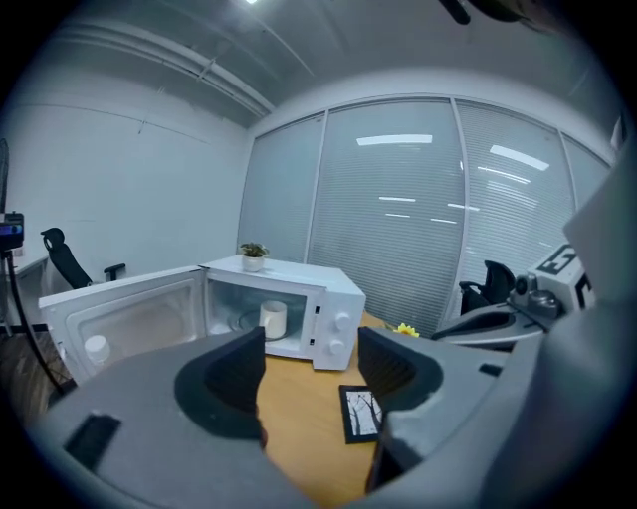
### Now find how far pixel (397,247) is from pixel (223,161). Measure in feet. Just the number.
7.5

### Quick one: pixel (208,148) or pixel (397,247), which is farther out from the camera?
pixel (208,148)

### What distance is pixel (318,238) from the camera at in feet? Just the number.
4.0

### distance from camera to pixel (197,213) in feet? Just the number.
4.9

### Estimate the distance that separates pixel (318,238) and pixel (208,148). Measure in feet. Just the number.
6.2

### In this picture, how far from the camera is pixel (223,161) in feet? Just the number.
5.4

### Range to pixel (387,193) in feet? Just the number.
3.1

### Pixel (197,213) is how far from pixel (387,193) in feet? Just the number.
6.6

